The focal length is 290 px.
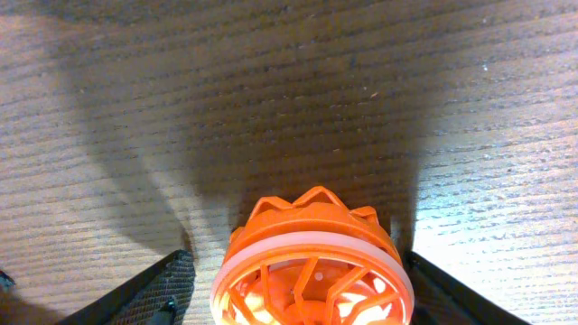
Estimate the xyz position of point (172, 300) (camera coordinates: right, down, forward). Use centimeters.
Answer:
(-3.6, 4.1, 8.8)

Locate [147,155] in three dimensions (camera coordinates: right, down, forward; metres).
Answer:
(-0.039, -0.002, 0.080)

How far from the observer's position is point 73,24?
65mm

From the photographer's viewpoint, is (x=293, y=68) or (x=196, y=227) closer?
(x=293, y=68)

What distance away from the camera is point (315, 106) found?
0.072 metres

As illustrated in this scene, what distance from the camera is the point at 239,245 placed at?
73 mm

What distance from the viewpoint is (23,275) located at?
0.345ft

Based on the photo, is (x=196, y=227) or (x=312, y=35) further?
(x=196, y=227)

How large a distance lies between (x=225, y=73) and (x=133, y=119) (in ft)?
0.091

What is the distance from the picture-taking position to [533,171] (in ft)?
0.260

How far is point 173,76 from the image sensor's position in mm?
70

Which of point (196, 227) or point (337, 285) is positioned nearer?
point (337, 285)

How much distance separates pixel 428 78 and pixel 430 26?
0.011 meters

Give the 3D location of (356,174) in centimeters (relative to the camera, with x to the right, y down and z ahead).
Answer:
(1.8, 0.3, 8.1)

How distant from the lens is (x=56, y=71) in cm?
7.0

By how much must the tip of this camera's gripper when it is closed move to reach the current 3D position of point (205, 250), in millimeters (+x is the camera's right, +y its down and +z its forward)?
(-27, -5, 1)

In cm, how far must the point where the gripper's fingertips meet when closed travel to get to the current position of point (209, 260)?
2.7

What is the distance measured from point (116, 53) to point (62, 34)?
1.2cm

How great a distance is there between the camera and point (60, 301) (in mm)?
112

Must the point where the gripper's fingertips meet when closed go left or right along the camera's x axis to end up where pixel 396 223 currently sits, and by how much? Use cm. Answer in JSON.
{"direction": "right", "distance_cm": 3.3}

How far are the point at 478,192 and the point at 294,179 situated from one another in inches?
2.06

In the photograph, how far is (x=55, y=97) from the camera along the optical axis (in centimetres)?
7.3

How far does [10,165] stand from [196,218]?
0.177 ft
